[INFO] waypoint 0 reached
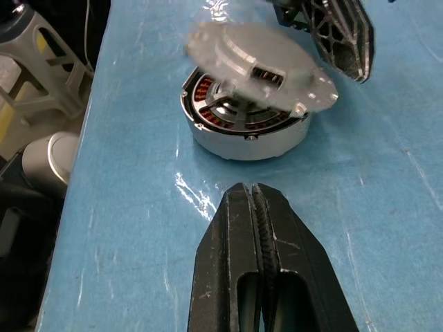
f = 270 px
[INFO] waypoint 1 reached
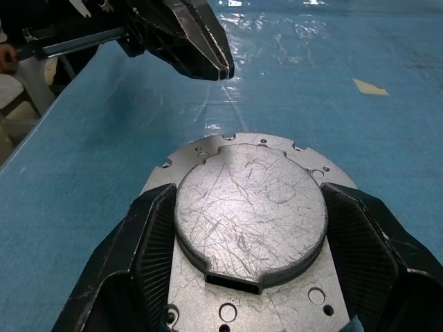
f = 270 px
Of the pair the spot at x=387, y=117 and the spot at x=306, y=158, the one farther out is the spot at x=387, y=117.
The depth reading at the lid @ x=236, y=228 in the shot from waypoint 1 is 8.4 centimetres.
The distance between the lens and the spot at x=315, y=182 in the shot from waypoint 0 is 17.6 centimetres.
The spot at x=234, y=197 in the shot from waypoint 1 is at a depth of 9.2 centimetres.
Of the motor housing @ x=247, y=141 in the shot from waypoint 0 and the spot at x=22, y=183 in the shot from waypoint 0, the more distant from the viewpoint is the spot at x=22, y=183 in the shot from waypoint 0.
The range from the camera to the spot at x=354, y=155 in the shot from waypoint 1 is 19.1 centimetres.
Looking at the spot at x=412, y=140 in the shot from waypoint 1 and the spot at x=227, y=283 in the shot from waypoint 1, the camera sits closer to the spot at x=227, y=283 in the shot from waypoint 1.
